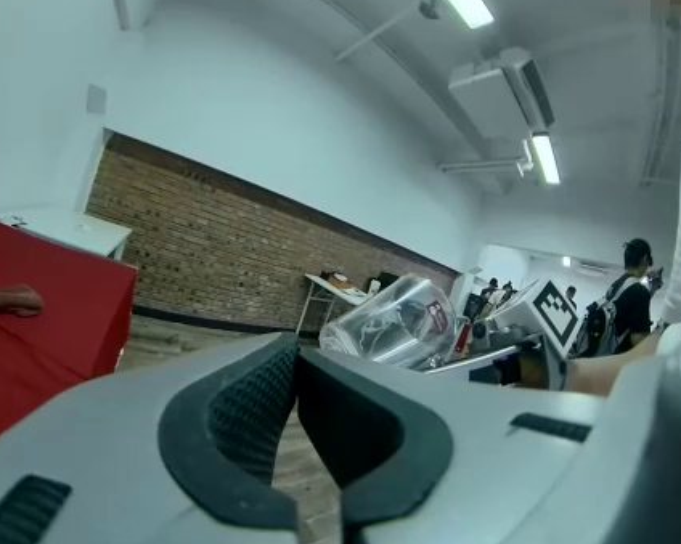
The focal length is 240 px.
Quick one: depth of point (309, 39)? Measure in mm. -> 1768mm
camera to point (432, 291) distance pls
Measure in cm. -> 18.7cm
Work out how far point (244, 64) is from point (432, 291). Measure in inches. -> 95.1in
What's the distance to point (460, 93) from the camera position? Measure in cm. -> 171.8cm
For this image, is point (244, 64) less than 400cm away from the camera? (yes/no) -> yes
